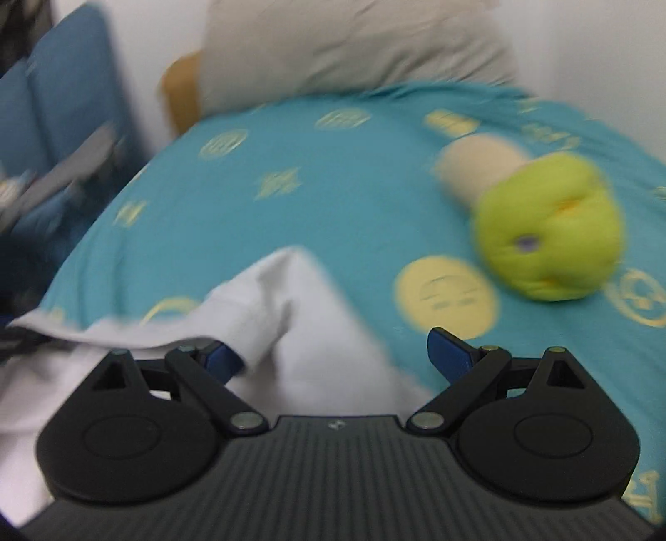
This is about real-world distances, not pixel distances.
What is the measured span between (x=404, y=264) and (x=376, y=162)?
161 millimetres

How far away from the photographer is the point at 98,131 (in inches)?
25.70

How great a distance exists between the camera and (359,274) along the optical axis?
8.27 inches

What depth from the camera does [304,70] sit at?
53.3 centimetres

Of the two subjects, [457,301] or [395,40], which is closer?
[457,301]

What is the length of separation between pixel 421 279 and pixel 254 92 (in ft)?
1.86

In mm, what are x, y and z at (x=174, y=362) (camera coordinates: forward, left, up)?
(77, 47, -30)

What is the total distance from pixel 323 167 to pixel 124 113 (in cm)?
82.6

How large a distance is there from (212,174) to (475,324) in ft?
1.13

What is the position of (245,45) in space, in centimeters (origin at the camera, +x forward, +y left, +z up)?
(51.5, 19.5, 44.9)

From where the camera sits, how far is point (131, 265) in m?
0.25

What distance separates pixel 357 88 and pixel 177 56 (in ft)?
1.85

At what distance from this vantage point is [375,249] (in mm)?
227

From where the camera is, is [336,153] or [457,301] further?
[336,153]

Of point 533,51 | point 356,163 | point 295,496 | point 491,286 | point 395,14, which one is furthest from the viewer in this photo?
point 533,51

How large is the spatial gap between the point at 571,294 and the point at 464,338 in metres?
0.09

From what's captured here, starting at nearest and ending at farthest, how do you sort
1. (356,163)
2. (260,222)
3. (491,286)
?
(491,286) < (260,222) < (356,163)

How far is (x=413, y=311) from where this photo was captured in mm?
184

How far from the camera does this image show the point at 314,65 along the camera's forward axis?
52.3cm

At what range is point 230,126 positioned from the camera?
502mm

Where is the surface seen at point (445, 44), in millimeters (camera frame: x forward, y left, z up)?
(476, -212, 424)

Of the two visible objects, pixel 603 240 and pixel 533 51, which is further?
pixel 533 51

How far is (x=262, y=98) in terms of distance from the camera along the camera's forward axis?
1.894 ft
